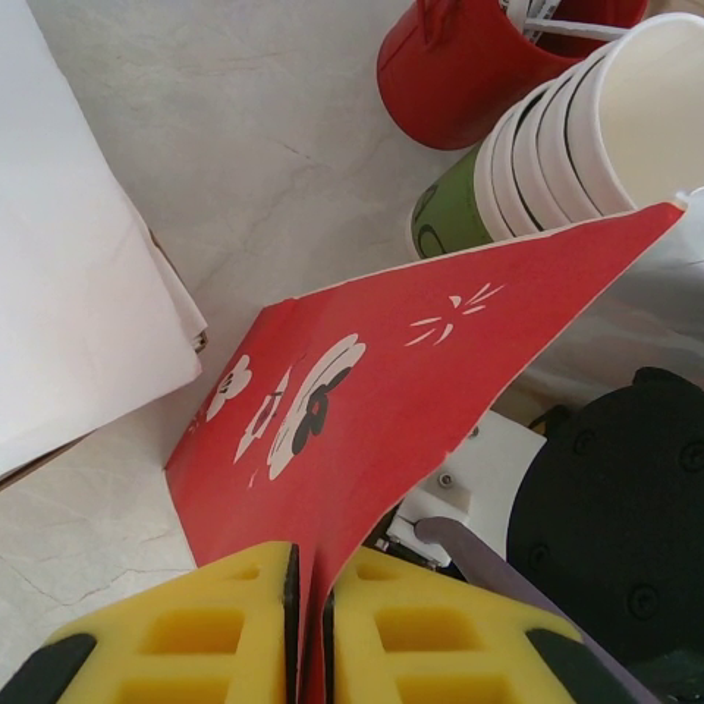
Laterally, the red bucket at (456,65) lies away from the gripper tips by 7.9 cm to the right.
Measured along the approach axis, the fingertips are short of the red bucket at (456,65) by 26.4 cm.
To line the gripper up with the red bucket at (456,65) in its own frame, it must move 7.7 cm up.
